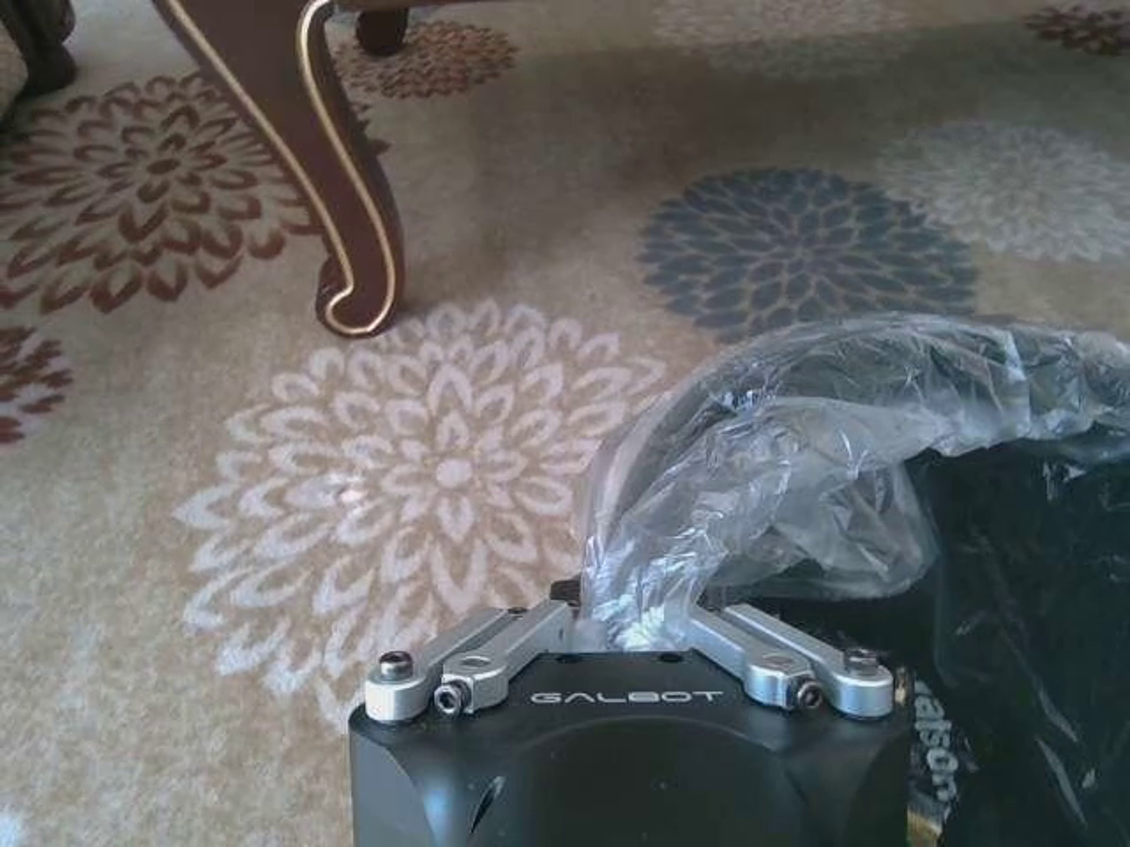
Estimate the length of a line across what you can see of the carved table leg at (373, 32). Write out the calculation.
Real span ≈ 8.1 cm
Edge pixels: (355, 32), (405, 32)
Span in the image = 405 - 355 = 50 px
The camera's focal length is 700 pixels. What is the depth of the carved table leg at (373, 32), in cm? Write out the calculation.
Distance = focal length * real span / span in the image = 700 * 8.1 / 50 = 113.4 cm
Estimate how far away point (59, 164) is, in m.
0.939
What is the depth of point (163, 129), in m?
0.999
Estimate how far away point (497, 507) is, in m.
0.585
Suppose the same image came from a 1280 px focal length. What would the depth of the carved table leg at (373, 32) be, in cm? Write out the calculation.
Distance = focal length * real span / span in the image = 1280 * 8.1 / 50 = 207.4 cm
